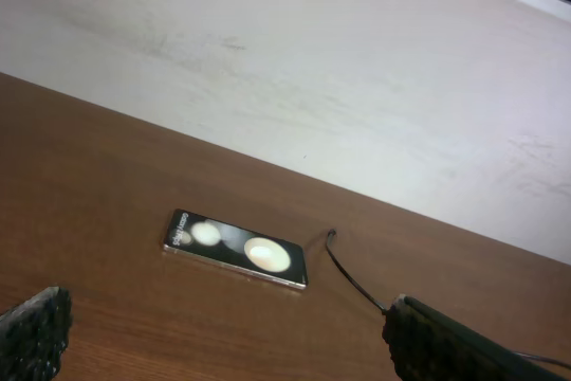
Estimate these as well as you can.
Determine whether the phone @ (257,254) is within 20 centimeters of the end-effector fingertips. (yes/no)
no
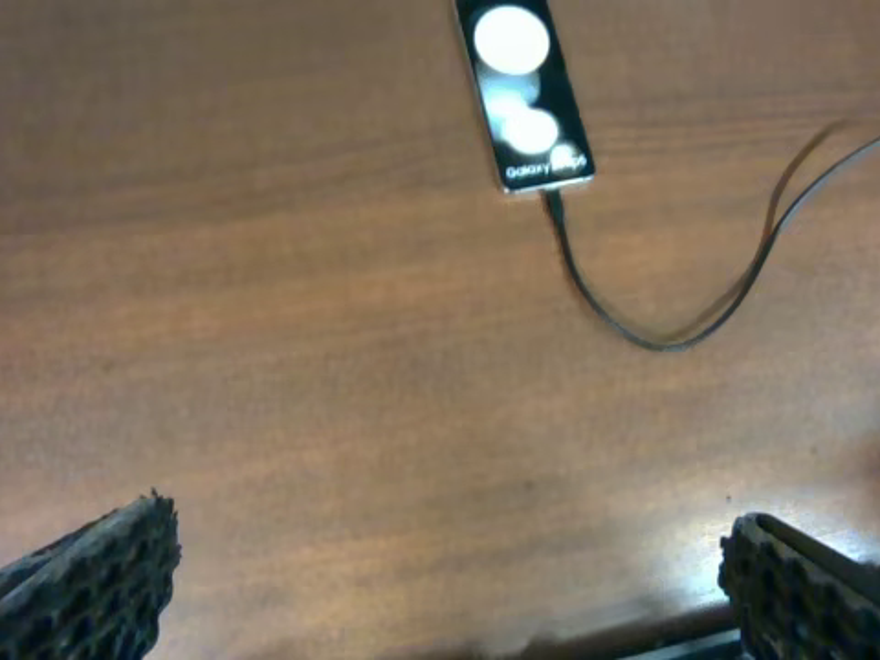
Determine whether the phone @ (541,147) is within 20 centimeters of the end-effector fingertips. (yes/no)
no
